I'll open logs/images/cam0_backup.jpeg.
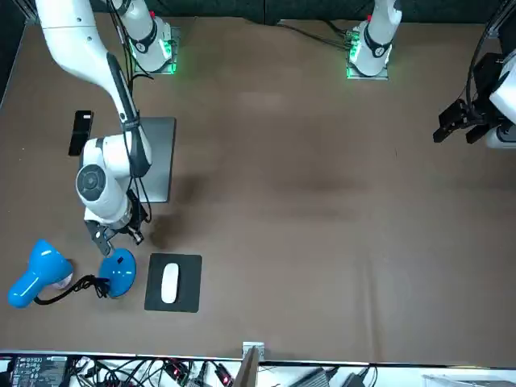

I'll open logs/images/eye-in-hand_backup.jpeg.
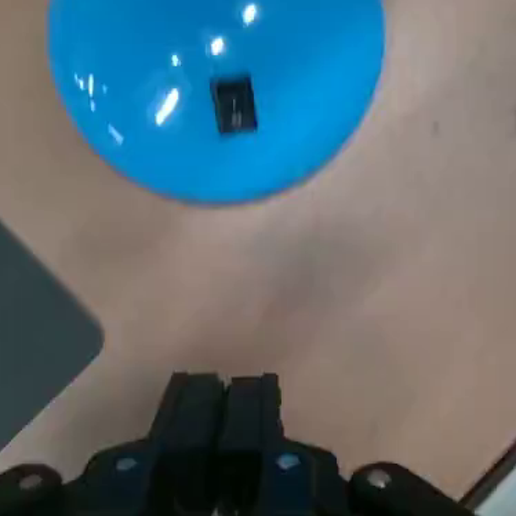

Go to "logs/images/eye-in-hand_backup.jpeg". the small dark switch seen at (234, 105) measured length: 2 cm
